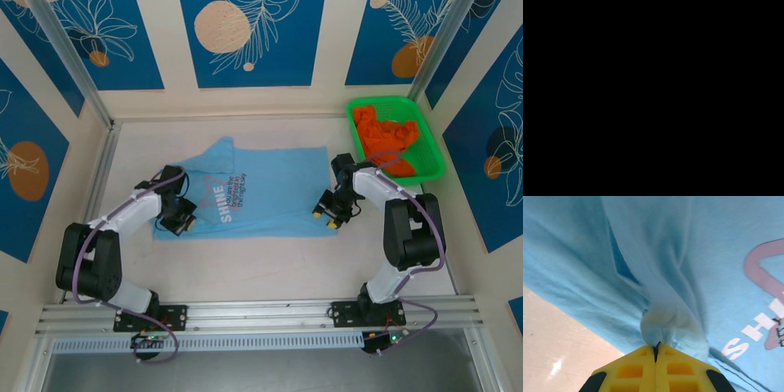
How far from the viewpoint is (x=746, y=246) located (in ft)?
0.371

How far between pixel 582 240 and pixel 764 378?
0.906 feet

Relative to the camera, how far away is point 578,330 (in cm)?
11.8

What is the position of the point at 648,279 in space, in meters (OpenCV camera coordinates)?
(-0.004, -0.009, 0.104)

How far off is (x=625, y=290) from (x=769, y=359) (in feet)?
0.677

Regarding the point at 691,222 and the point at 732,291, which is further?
the point at 732,291

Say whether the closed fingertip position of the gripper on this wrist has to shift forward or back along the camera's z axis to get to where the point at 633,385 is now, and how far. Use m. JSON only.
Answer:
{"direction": "back", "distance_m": 0.035}

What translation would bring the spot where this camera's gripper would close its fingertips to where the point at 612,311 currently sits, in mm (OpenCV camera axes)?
(-29, -23, 14)

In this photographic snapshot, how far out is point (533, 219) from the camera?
0.247 feet

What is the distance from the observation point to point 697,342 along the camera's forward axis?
0.428ft

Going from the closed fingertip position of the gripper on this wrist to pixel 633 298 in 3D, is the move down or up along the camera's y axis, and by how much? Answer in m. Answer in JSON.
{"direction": "up", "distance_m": 0.032}

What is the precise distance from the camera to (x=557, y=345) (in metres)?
0.120

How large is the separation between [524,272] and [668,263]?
8.3 centimetres

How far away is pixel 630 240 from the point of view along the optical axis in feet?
0.302

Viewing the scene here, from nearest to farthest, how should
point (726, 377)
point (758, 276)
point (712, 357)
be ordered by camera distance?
point (758, 276), point (712, 357), point (726, 377)

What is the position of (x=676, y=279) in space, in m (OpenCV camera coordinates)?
(0.016, -0.010, 0.110)

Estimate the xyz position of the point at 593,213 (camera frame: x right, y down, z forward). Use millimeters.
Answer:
(-31, -41, 82)

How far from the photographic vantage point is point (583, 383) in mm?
146

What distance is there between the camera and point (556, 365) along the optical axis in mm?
129

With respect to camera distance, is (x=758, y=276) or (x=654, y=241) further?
(x=758, y=276)

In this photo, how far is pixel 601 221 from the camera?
0.278ft

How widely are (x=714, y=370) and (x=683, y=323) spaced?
0.055m

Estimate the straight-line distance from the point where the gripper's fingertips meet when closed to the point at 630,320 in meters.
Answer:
0.032

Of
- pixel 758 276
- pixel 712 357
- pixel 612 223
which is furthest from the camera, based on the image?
pixel 712 357

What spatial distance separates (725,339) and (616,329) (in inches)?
4.27

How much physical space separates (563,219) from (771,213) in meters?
0.127

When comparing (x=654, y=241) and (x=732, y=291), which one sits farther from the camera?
(x=732, y=291)
